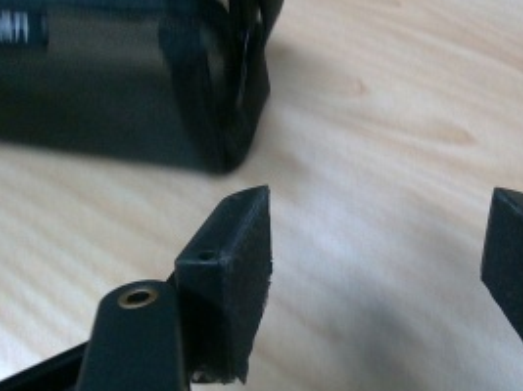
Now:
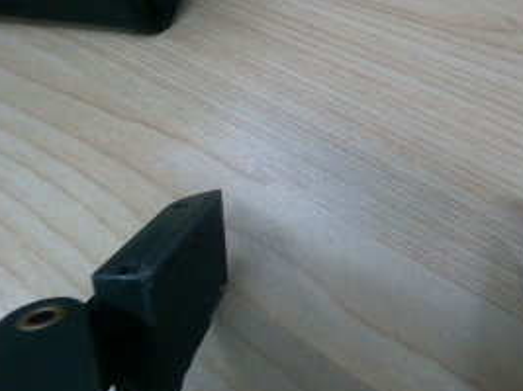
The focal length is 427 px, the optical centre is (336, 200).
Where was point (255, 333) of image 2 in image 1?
out of view
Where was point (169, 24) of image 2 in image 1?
[240, 162]
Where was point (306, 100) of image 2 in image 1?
[368, 252]
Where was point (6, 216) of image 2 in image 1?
hidden
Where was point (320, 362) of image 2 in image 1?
out of view
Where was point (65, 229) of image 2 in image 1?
hidden
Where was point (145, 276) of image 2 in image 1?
on the gripper
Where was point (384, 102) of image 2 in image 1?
[439, 256]
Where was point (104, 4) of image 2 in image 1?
[186, 153]
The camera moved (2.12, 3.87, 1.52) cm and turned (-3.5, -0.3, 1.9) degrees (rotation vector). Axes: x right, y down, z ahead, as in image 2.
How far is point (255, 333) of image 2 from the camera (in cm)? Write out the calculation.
In image 1: out of view, so can't triangulate
Depth by eye ≈ 9.7 cm
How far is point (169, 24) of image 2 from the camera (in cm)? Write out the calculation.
In image 1: (240, 162)
Lens distortion: small
With the camera's turn undone = (240, 162) rotated by (3.5, 0.3, -1.9) degrees = (240, 139)
Disparity in y = 139 - 24 = 115 px
Pixels from centre = 139 - 200 = -61 px
Depth = (focal length * move down - pixels from centre * move ahead) / disparity = (427 * 3.87 - (-61) * 1.52) / 115 = (1652.49 - (-92.72)) / 115 = 1745.21 / 115 = 15.2 cm
